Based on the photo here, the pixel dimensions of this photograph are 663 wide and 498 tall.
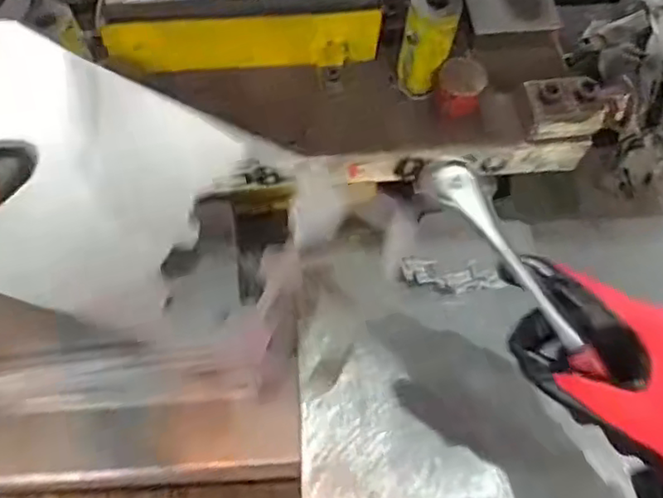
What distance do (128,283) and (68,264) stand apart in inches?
1.25

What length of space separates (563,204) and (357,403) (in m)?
0.288

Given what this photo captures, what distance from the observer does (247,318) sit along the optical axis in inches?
22.51

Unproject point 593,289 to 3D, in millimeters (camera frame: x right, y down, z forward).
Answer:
(148, 20, 375)

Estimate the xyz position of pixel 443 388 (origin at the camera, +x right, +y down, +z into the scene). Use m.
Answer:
(0.098, 0.118, 0.594)

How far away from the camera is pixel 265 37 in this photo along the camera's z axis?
525 mm

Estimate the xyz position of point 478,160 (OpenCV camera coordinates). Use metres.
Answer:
(0.126, -0.079, 0.548)

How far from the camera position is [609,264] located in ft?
2.122

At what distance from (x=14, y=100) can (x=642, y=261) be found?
0.588 m

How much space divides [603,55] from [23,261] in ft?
2.229

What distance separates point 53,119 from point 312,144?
0.287m

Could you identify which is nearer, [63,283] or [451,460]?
[63,283]

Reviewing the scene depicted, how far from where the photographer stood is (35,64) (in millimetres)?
270

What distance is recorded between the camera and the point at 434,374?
597 mm

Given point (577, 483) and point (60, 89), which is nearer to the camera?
point (60, 89)

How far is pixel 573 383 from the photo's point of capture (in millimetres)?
365

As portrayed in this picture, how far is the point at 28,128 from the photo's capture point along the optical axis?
0.280 m

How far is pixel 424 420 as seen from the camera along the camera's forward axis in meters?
0.586

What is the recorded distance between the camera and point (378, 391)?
0.587 m

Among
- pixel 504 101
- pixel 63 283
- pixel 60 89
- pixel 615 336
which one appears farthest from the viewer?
pixel 504 101

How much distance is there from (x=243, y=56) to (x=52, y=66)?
0.280 metres

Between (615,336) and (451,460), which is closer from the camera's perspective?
(615,336)

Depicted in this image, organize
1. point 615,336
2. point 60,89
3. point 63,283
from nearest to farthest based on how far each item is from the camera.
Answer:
point 60,89, point 63,283, point 615,336
